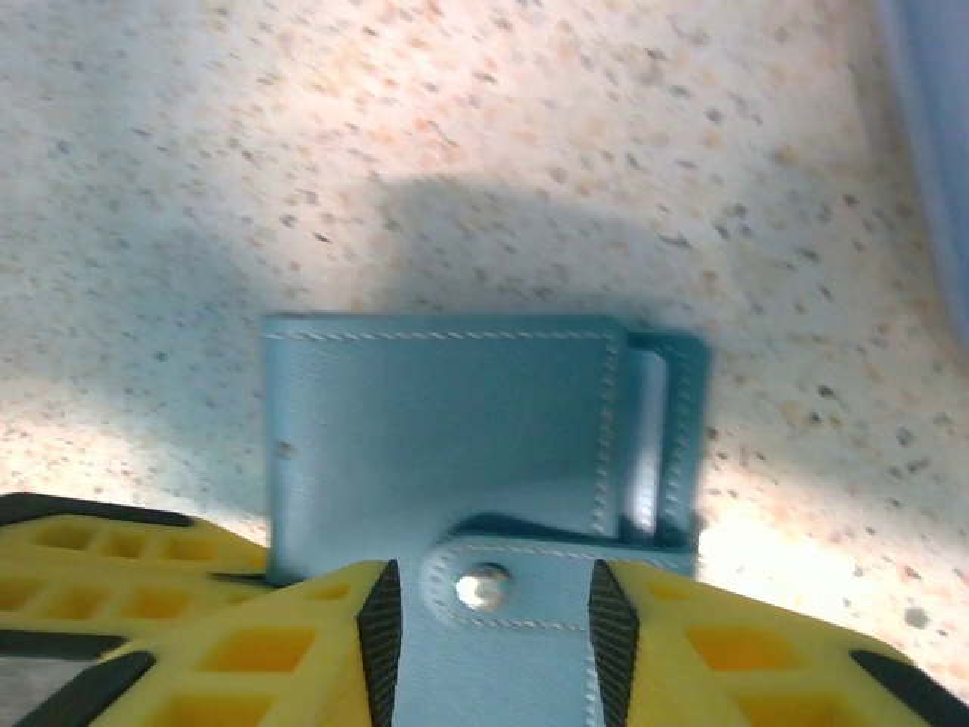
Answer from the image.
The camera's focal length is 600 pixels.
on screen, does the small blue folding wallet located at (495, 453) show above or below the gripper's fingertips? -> above
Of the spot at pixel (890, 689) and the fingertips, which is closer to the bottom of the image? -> the spot at pixel (890, 689)
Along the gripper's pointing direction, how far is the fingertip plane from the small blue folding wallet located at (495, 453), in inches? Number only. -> 0.8
